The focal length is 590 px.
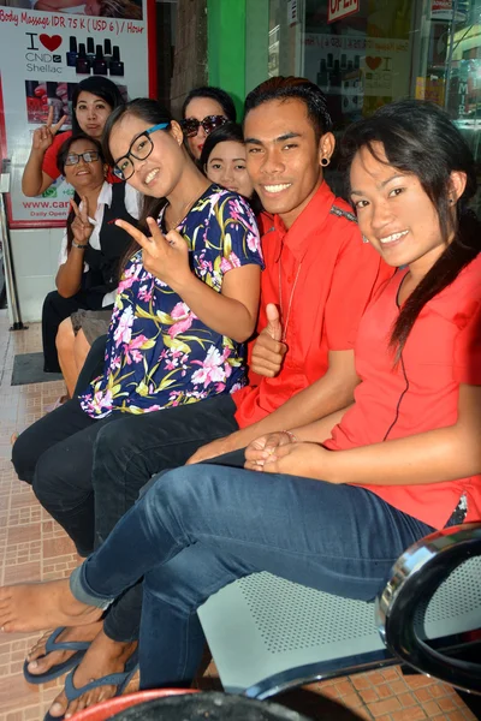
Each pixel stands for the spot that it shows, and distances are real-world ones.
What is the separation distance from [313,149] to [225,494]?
0.99 meters

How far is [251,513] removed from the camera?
3.66 feet

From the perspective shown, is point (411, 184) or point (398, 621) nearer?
point (398, 621)

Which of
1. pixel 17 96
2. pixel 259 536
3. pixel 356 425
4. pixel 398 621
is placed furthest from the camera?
pixel 17 96

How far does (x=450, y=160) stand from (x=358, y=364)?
46 cm

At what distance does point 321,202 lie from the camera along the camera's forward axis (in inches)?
63.1

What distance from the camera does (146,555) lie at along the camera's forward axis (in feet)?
3.96

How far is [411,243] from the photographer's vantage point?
124 centimetres

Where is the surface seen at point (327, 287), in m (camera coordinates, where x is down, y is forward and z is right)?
(-0.19, 1.52, 0.22)

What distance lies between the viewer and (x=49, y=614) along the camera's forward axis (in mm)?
1421

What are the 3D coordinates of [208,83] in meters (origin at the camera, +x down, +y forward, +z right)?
(-1.93, 4.13, -0.22)

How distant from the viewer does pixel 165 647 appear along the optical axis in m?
1.24

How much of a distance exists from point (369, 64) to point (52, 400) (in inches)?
108

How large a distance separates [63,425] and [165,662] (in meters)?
0.85

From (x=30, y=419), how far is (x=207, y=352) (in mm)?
1837

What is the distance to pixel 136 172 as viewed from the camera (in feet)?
5.65

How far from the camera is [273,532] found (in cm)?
111

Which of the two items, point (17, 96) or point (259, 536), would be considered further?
point (17, 96)

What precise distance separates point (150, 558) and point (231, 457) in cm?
37

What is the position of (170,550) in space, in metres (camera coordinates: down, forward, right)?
(0.38, 1.20, -0.14)

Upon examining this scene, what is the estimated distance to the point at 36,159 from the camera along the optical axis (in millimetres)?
3562

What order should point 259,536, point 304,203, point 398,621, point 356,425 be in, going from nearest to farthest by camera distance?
point 398,621, point 259,536, point 356,425, point 304,203
